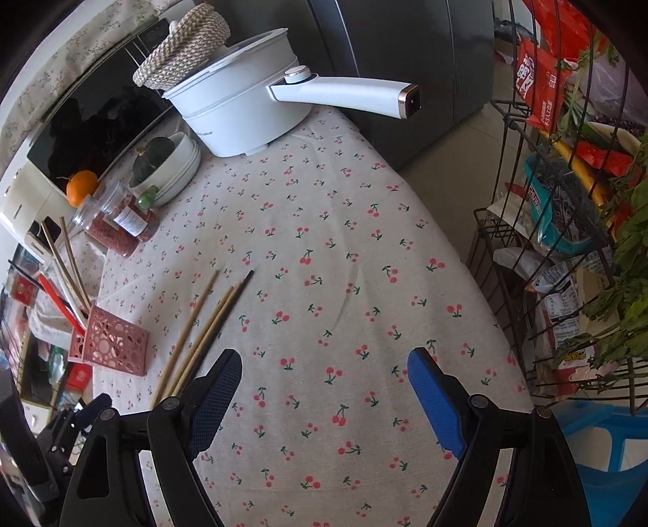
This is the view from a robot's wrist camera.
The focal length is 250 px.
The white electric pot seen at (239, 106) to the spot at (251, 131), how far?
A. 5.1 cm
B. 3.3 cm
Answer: A
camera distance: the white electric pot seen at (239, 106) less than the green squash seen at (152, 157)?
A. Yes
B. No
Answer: A
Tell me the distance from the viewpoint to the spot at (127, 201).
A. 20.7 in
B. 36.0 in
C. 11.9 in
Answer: C
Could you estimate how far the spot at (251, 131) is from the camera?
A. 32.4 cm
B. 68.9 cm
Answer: A
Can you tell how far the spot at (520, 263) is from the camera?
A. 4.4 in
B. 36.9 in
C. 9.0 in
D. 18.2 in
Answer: C
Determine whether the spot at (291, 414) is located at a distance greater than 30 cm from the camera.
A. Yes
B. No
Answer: B
